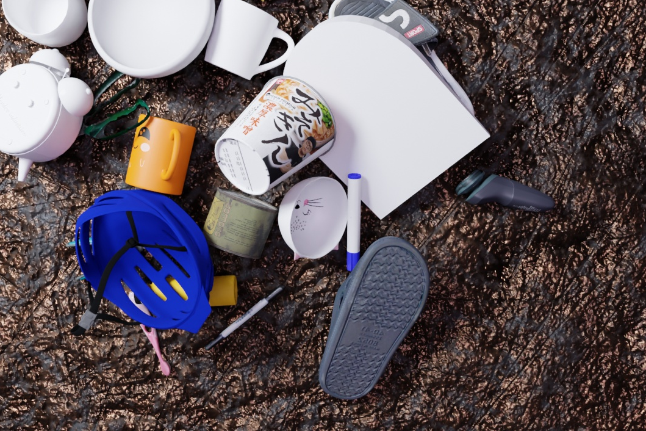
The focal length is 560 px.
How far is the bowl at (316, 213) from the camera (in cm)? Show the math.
Edges: (312, 177), (312, 258)
True size ≈ 11.4 cm
Apparent size = 258 - 177 = 81 px
Depth = focal length · true size / apparent size = 560 · 11.4 / 81 = 78.8 cm
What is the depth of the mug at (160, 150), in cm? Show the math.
Edges: (166, 119), (150, 191)
True size ≈ 10.0 cm
Apparent size = √((166 - 150)² + (191 - 119)²) = 74 px
Depth = focal length · true size / apparent size = 560 · 10.0 / 74 = 75.7 cm
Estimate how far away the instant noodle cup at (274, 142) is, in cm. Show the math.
Edges: (231, 183), (319, 94)
True size ≈ 16.1 cm
Apparent size = √((319 - 231)² + (183 - 94)²) = 125 px
Depth = focal length · true size / apparent size = 560 · 16.1 / 125 = 72.1 cm
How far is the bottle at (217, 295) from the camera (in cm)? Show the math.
Edges: (150, 288), (237, 287)
True size ≈ 12.6 cm
Apparent size = √((237 - 150)² + (288 - 287)²) = 87 px
Depth = focal length · true size / apparent size = 560 · 12.6 / 87 = 81.1 cm
